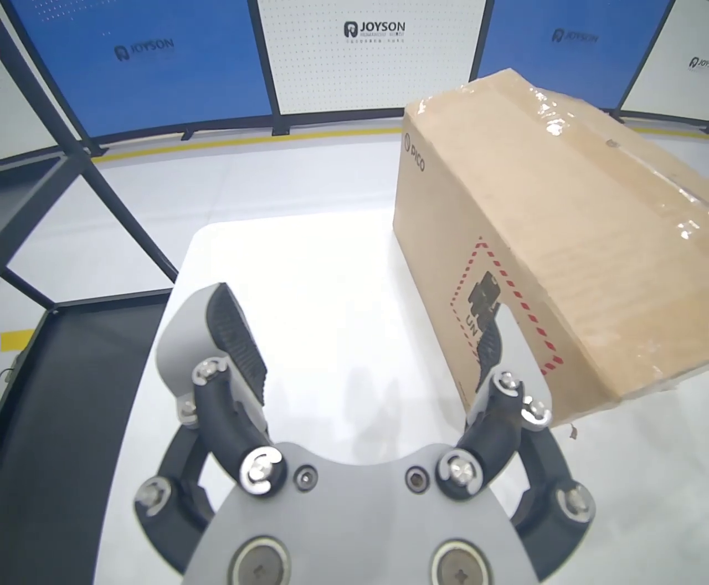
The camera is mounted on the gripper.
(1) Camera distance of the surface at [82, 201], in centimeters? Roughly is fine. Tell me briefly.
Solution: In camera coordinates, the surface at [82, 201] has a depth of 147 cm.
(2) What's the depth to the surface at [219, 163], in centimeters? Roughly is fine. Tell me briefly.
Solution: The surface at [219, 163] appears at a camera distance of 172 cm.
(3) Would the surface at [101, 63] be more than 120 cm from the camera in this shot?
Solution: Yes
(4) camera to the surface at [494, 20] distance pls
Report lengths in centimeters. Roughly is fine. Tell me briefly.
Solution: Looking through the camera, the surface at [494, 20] is about 157 cm away.
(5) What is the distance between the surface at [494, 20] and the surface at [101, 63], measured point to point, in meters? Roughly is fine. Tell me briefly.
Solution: Taking depth into account, the surface at [494, 20] and the surface at [101, 63] are 2.55 m apart.
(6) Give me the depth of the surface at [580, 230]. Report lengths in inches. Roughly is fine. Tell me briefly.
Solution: The surface at [580, 230] sits 6 in from the camera.
